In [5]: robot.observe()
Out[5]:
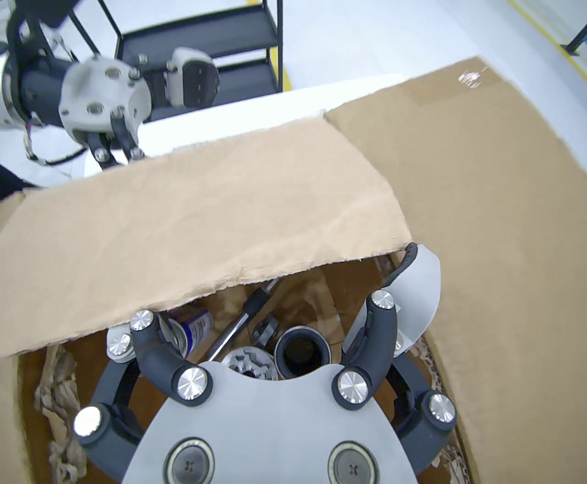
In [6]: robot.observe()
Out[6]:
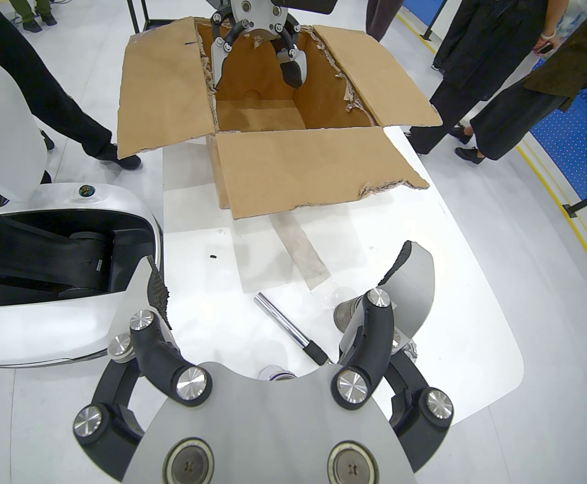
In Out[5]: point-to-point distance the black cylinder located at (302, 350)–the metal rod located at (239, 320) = 7.3 cm
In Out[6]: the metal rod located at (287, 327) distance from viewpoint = 32.2 cm
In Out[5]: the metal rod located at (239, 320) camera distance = 23.2 cm
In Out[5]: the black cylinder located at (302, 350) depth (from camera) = 20.0 cm
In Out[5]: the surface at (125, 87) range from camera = 17.1 cm
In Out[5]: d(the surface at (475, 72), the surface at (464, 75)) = 0.8 cm
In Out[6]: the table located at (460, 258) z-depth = 43.5 cm
